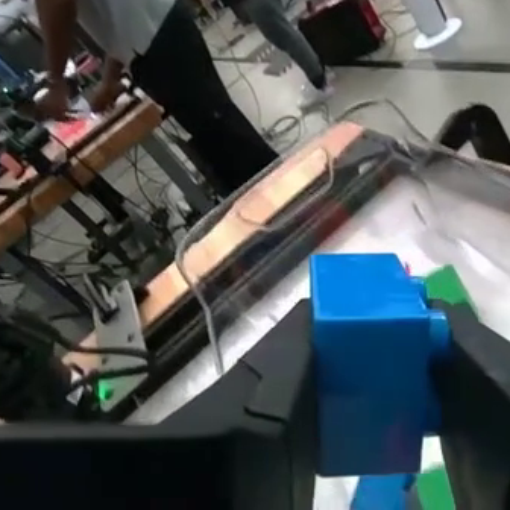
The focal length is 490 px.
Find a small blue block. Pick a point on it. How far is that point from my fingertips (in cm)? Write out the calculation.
Where the fingertips would meet: at (367, 319), depth ≈ 10.9 cm
Small blue block: at (375, 343), depth ≈ 8.1 cm
Forward = object depth − fingertip depth = 8.1 − 10.9 = -2.8 cm
Right of the fingertips ≈ -0.1 cm
Down from the fingertips ≈ -0.1 cm
Straight-line distance = √(forward² + right² + down²) = √((-2.8)² + (-0.1)² + (-0.1)²) = 2.8 cm
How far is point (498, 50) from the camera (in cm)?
263.7
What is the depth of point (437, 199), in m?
0.410
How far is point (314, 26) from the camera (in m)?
3.646
